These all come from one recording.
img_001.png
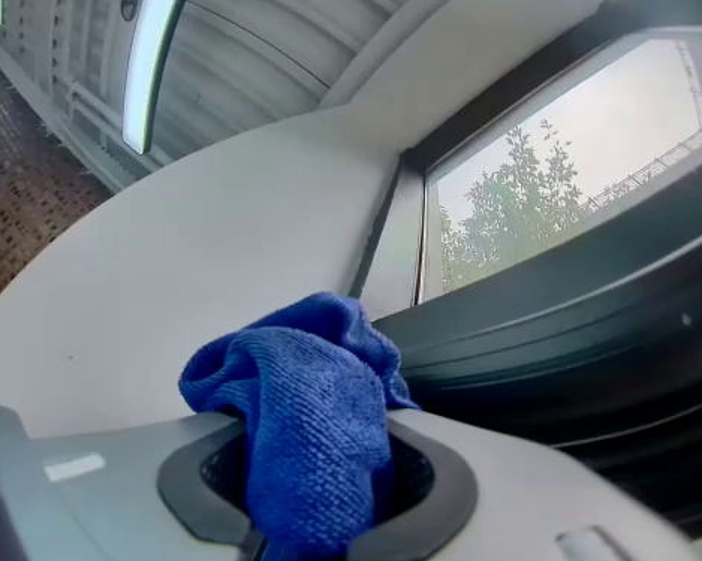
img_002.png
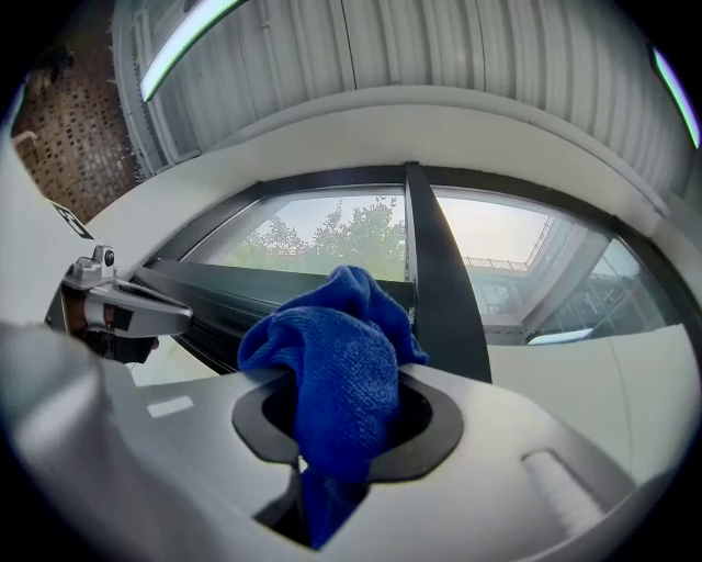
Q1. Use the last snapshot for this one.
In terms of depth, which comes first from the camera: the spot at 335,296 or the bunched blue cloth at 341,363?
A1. The bunched blue cloth at 341,363

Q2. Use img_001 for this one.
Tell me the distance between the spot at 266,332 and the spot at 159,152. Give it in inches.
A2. ~65.4 inches

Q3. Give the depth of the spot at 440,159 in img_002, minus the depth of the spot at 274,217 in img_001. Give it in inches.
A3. 14.3 inches

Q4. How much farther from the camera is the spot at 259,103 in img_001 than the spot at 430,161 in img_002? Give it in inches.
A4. 12.6 inches

